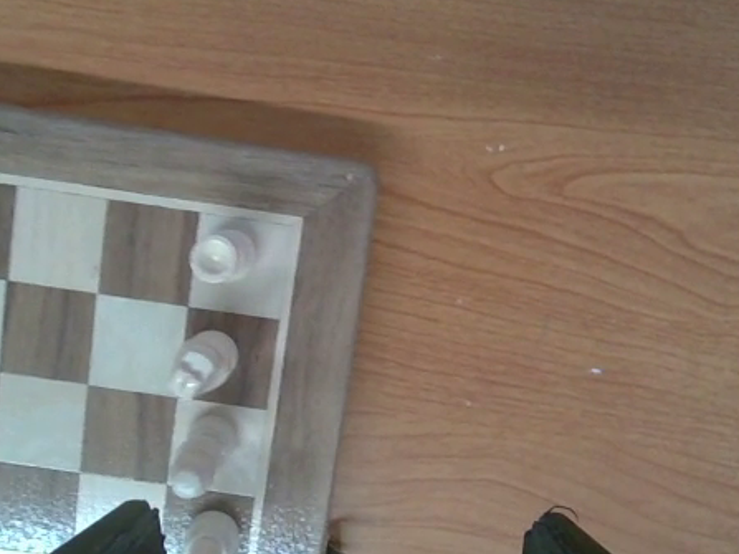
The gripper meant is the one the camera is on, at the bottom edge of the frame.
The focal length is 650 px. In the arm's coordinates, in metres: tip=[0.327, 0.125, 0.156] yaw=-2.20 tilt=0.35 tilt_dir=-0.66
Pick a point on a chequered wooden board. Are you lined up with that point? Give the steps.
Chequered wooden board: at (4, 316)
Spot straight below the gripper: (345, 383)
Error right in the picture: about -0.112 m
Error up in the picture: about 0.023 m
Picture right, in the arm's axes = (cos(yaw), sin(yaw)) = (cos(-2.20), sin(-2.20)) = (-0.589, -0.808)
Picture up, in the arm's axes = (-sin(yaw), cos(yaw)) = (0.808, -0.589)
Move = error right * picture right + error up * picture up = -0.112 * (-0.589, -0.808) + 0.023 * (0.808, -0.589) = (0.085, 0.077) m
Target = tip + move = (0.327, 0.125) + (0.085, 0.077) = (0.412, 0.202) m
Distance to move = sqrt(0.085^2 + 0.077^2) = 0.115 m
Lined up (within 0.02 m)? 0.115 >= 0.02, so no
